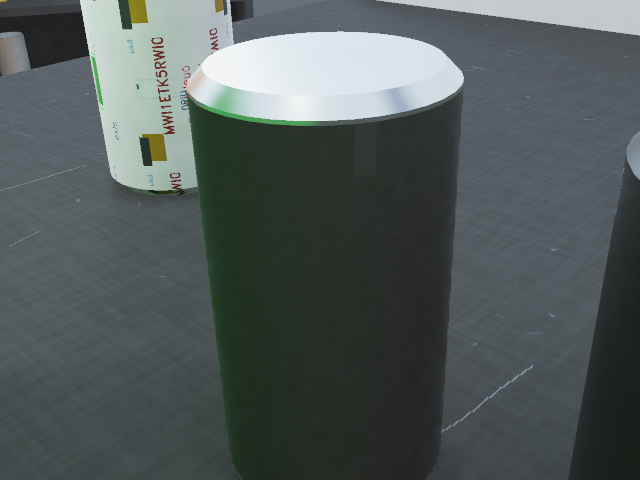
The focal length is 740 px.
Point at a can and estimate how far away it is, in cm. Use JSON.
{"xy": [329, 248], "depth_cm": 16.2}
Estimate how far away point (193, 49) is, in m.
0.367
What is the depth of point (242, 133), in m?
0.155
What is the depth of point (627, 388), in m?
0.156
